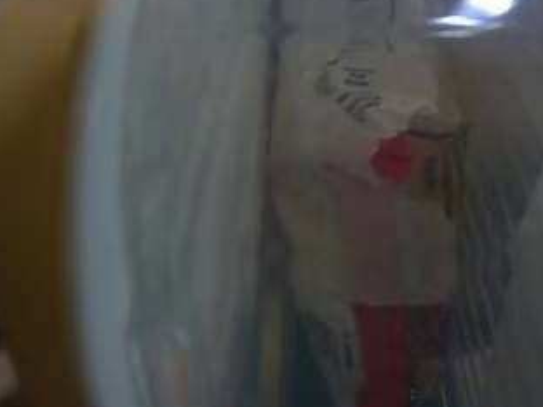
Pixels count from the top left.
Operator: Can you measure the spot at pixel column 61, row 115 to the spot at pixel column 120, row 174? Use millimetres. Digits only.
Robot: 9
Operator: The spot at pixel column 67, row 23 is how far from the spot at pixel column 21, row 166? Use millimetres. Digits only.
Robot: 12
Operator: Work out how far the spot at pixel column 67, row 23 is from the camera's viewpoint. Use millimetres. Digits only.
Robot: 58
Operator: Give the depth of the spot at pixel column 120, row 174 relative to the camera. Use millimetres. Digits only.
Robot: 62
Operator: Give me the range from the camera to the spot at pixel column 162, row 159. Use millimetres. Digits only.
Robot: 74
Operator: So how far away from us is the spot at pixel column 21, row 166 in this picture? Use millimetres. Digits only.
Robot: 57
